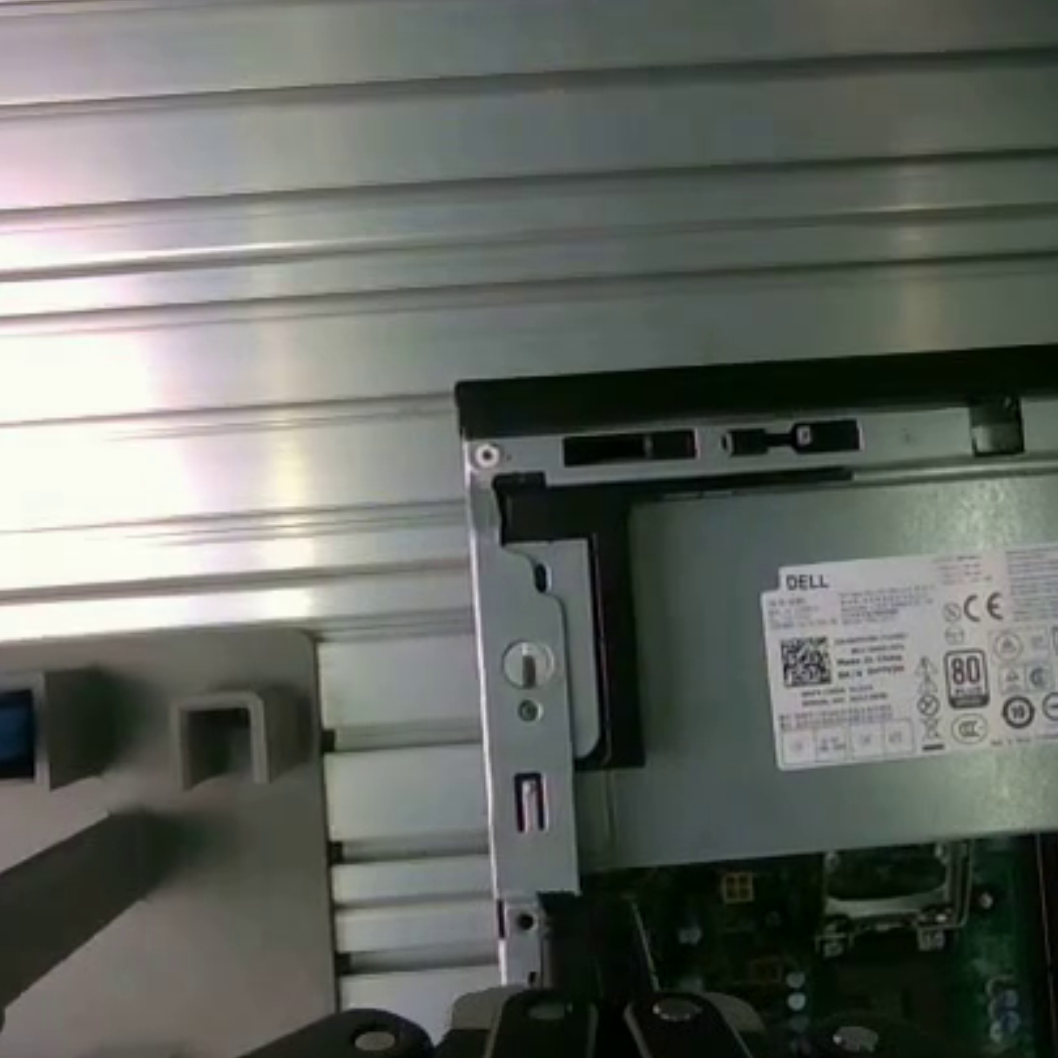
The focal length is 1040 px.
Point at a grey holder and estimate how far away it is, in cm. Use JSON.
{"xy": [82, 928], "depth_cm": 30.6}
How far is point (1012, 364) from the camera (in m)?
0.211
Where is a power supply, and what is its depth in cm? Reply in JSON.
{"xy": [915, 664], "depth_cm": 21.8}
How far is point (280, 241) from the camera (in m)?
0.380
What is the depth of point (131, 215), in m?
0.380
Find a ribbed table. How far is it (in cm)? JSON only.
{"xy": [474, 168], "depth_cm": 38.3}
